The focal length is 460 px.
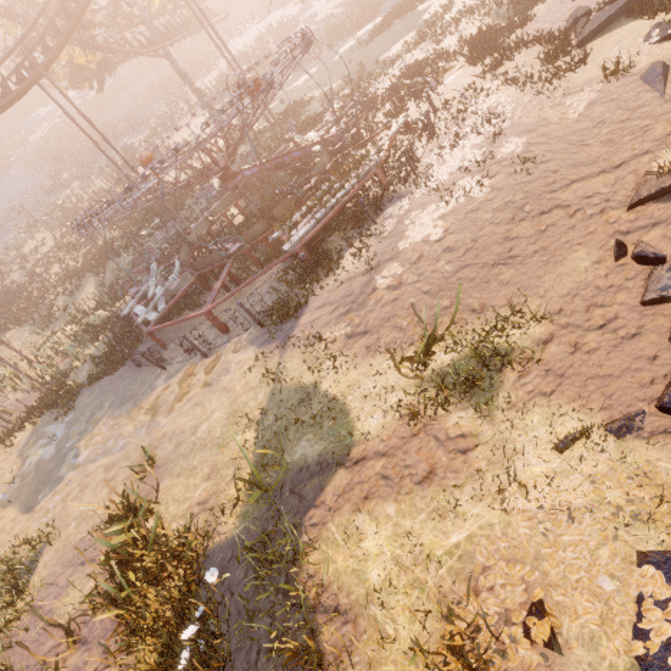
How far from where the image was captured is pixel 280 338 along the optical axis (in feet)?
34.9

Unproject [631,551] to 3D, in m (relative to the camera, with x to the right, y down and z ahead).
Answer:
(2.71, 1.98, 3.96)

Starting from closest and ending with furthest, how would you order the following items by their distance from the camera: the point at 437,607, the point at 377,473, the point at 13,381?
the point at 437,607 < the point at 377,473 < the point at 13,381

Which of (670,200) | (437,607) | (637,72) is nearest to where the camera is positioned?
(437,607)

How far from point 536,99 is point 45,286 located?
33.4 metres

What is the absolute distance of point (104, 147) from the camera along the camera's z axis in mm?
50422

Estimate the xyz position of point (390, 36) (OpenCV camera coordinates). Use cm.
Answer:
(320, -1695, 2721)

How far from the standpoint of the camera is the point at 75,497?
37.5 feet

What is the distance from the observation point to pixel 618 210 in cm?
749

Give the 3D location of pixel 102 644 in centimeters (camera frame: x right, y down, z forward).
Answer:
(-338, 452, 661)

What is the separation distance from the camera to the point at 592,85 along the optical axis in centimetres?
1097

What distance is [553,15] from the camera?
16.0 meters

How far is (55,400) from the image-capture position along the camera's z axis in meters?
17.7

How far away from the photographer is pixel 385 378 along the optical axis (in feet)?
25.8

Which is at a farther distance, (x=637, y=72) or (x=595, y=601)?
(x=637, y=72)

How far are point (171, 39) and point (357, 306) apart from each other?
33.6 metres

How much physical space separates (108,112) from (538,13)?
2410 inches

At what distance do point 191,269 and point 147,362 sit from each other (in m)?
3.53

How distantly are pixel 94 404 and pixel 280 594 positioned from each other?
40.1 feet

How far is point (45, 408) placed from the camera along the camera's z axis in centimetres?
1819

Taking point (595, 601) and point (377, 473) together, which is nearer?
point (595, 601)

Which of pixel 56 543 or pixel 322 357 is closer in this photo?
pixel 322 357

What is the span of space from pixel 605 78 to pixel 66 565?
1577 cm
